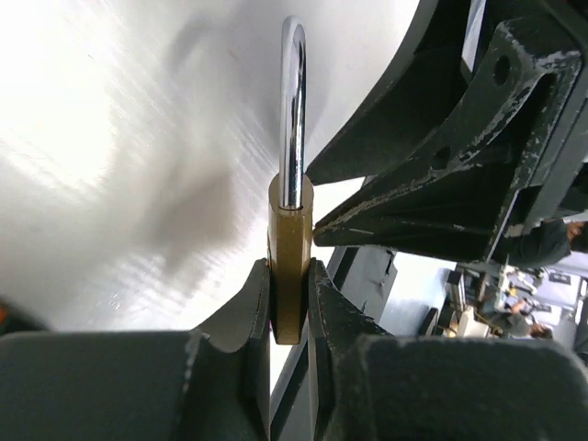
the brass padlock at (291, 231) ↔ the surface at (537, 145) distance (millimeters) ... 79
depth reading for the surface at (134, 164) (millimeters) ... 128
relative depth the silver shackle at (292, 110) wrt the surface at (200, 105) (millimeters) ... -38
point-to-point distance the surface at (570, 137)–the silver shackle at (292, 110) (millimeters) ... 85
